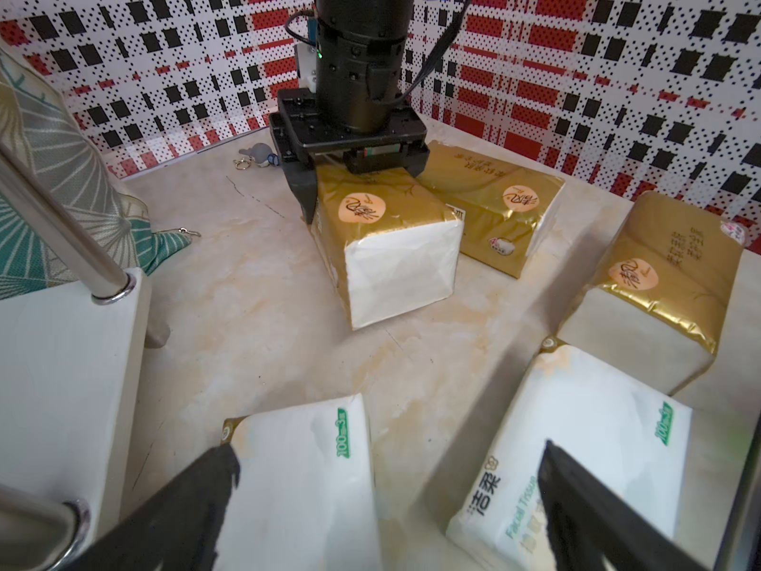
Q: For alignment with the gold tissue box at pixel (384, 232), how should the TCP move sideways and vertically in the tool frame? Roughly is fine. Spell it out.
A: right: zero centimetres, up: three centimetres
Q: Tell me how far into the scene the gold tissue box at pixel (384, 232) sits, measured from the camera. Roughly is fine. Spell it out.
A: nineteen centimetres
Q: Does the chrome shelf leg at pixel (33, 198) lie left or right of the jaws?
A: left
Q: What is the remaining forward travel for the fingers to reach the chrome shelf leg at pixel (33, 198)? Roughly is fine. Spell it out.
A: twelve centimetres
